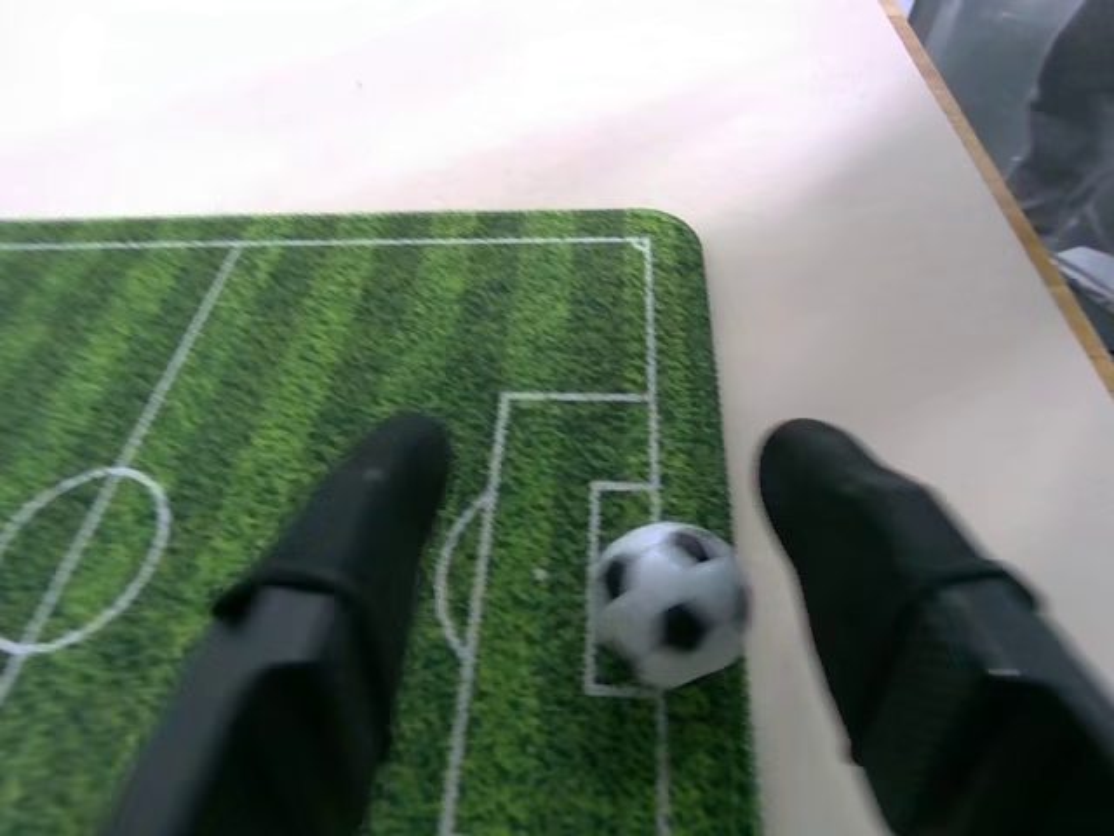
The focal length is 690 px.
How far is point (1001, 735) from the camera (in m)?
0.064
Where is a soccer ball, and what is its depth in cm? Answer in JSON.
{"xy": [671, 596], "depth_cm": 9.5}
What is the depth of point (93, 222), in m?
0.185
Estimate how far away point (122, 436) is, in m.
0.139
